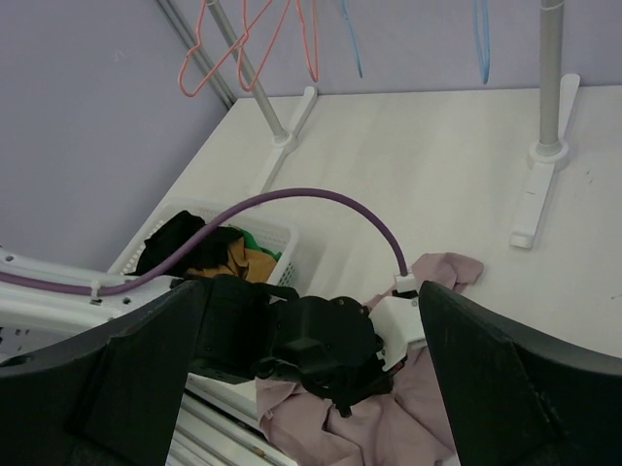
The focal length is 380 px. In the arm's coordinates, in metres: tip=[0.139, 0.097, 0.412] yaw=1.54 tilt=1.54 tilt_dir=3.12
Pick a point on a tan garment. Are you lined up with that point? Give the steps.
Tan garment: pixel (254, 266)
Where the gripper would land, going straight down: (436, 445)
Error right in the picture ≈ -0.214 m
Error up in the picture ≈ 0.245 m
Picture right, in the arm's axes = (cos(yaw), sin(yaw)) = (cos(1.54), sin(1.54)) = (0.031, 1.000)
Picture up, in the arm's axes = (-sin(yaw), cos(yaw)) = (-1.000, 0.031)
Move = error right × picture right + error up × picture up = -0.214 × (0.031, 1.000) + 0.245 × (-1.000, 0.031) = (-0.252, -0.206) m
Target = tip + move = (0.139, 0.097) + (-0.252, -0.206) = (-0.113, -0.109) m
Distance to move = √((-0.252)² + (-0.206)²) = 0.325 m
Lined up (within 0.02 m)? 0.325 ≥ 0.02, so no
